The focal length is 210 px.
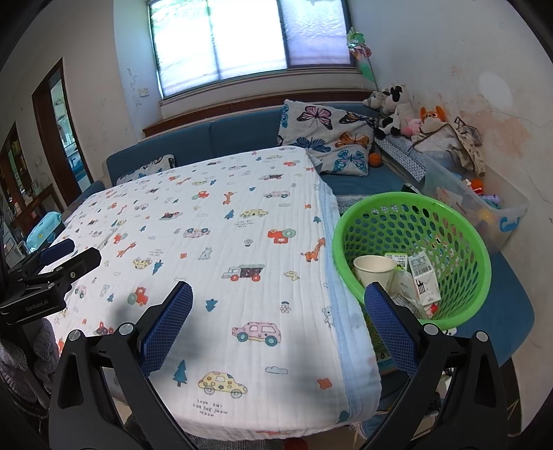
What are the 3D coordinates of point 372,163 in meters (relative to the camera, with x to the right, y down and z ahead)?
(0.562, -0.352, 1.150)

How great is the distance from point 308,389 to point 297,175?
42.6 centimetres

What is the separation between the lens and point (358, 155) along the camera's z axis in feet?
3.653

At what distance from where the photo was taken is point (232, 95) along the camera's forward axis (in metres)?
1.743

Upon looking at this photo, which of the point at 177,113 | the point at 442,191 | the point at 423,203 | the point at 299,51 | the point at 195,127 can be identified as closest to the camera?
the point at 423,203

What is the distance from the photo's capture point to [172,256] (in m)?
0.321

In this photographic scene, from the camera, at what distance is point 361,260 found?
0.305 metres

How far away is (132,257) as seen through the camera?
0.331 m

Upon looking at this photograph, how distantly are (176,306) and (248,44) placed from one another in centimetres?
227.9

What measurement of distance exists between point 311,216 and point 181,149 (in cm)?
134.8

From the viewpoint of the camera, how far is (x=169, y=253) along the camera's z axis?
0.326m

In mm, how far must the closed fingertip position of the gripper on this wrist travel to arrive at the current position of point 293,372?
112

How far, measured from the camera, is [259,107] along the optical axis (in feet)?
4.806

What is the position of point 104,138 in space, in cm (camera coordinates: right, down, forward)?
(-159.6, -77.5, 134.3)

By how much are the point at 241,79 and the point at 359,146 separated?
1332 mm

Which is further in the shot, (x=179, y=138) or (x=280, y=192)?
(x=179, y=138)

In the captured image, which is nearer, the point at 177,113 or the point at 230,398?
the point at 230,398

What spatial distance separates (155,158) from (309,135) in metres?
1.131

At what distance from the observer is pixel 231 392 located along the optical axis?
153 millimetres

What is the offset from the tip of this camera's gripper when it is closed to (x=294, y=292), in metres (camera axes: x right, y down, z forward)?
(0.018, 0.045, 0.113)

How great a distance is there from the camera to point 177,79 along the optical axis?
5.478 ft

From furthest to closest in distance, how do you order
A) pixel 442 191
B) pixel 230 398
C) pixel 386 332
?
1. pixel 442 191
2. pixel 230 398
3. pixel 386 332

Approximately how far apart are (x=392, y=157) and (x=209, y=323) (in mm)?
1188

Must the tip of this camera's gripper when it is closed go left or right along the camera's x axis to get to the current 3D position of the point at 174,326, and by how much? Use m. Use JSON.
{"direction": "left", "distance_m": 0.048}

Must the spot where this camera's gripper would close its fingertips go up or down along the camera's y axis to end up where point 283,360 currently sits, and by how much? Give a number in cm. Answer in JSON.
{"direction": "down", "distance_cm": 9.8}

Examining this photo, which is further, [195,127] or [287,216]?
[195,127]

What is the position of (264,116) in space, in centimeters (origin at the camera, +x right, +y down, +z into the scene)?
(-9.1, -68.1, 124.4)
